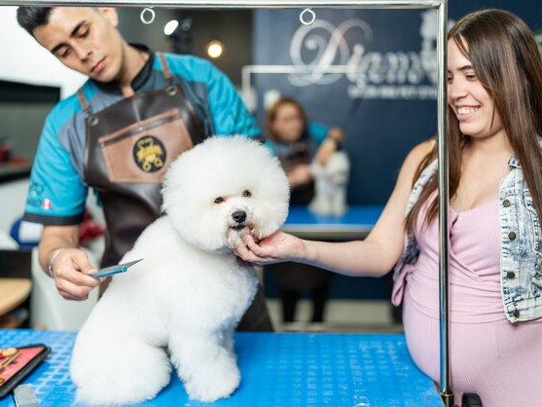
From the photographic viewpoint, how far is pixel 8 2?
3.25 feet

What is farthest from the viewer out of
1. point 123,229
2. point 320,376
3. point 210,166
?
point 123,229

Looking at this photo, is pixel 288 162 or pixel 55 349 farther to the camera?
pixel 288 162

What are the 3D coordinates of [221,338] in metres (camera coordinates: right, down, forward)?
(-0.09, 0.26, 1.12)

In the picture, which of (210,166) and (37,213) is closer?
(210,166)

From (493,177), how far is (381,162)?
3069 millimetres

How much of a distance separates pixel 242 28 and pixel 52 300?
411 centimetres

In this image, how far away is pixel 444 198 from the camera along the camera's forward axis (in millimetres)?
1015

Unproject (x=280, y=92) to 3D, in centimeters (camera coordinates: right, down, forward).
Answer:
(7, -79, 422)

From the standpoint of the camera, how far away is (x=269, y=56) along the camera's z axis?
420 centimetres

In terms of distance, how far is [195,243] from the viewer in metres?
1.03

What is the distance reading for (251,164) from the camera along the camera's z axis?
3.37 feet

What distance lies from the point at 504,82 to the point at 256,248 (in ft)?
1.87

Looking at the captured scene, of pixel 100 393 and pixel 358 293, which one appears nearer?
pixel 100 393

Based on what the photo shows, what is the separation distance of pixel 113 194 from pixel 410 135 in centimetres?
314

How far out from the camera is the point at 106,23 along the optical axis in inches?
51.1

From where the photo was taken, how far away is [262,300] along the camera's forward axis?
1.59 m

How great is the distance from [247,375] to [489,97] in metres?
0.73

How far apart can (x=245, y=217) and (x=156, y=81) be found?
1.87ft

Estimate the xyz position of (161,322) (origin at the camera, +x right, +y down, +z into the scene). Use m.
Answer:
(-0.20, 0.22, 1.08)

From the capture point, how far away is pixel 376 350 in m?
1.33

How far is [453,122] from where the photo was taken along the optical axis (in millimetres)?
1268

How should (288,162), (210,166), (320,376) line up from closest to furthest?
(210,166)
(320,376)
(288,162)
